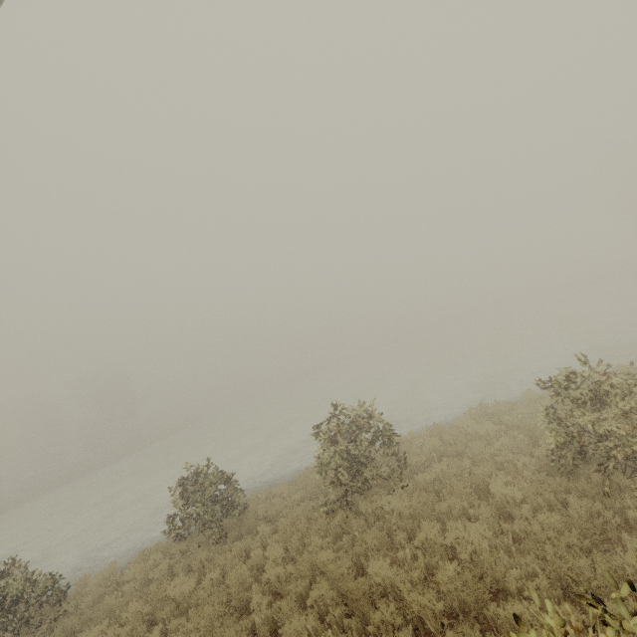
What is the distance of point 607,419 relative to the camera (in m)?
5.93

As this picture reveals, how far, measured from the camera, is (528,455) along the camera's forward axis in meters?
8.74

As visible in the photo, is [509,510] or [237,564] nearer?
[509,510]

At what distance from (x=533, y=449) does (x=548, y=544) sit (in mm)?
4274

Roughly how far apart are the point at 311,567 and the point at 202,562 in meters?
4.58

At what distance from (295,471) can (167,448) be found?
29.3 m

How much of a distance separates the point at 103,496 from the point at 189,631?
24.2 m

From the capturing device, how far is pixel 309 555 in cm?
714

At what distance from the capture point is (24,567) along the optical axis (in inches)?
333

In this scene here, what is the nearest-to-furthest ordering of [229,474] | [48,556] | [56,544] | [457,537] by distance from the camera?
[457,537] → [229,474] → [48,556] → [56,544]

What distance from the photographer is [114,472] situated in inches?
1334

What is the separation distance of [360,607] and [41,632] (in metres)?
9.11

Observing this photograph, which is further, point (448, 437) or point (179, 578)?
point (448, 437)

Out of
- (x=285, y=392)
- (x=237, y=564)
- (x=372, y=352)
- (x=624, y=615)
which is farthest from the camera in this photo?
(x=372, y=352)

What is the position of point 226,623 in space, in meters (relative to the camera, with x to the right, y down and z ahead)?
(-1.85, 6.12, 6.39)

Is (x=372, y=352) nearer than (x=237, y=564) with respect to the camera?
No

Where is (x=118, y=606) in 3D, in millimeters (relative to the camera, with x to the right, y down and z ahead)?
(-5316, 7676, 8484)

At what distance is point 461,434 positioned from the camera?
415 inches
